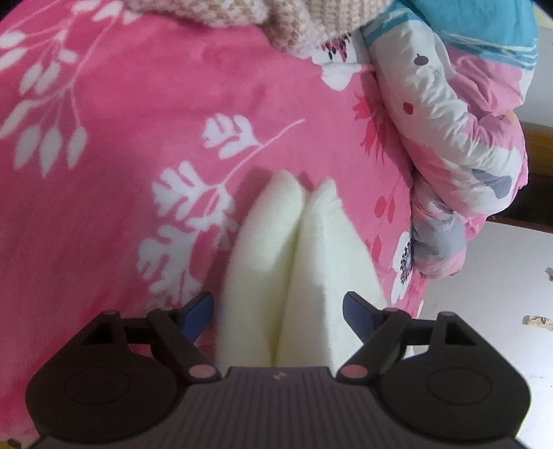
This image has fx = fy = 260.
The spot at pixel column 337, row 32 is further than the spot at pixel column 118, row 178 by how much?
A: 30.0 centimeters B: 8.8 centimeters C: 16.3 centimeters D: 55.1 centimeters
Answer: B
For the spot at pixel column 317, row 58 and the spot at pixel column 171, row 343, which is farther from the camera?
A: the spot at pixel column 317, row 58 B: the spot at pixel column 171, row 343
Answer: A
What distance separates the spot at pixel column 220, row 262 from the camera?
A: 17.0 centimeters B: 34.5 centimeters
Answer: A
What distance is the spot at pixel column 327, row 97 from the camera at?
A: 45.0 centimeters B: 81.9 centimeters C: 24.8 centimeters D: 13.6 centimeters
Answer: C
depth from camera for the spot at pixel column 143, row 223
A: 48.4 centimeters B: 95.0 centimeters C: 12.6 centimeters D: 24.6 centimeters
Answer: C
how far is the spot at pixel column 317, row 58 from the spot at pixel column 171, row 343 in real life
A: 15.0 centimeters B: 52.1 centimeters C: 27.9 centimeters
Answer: C
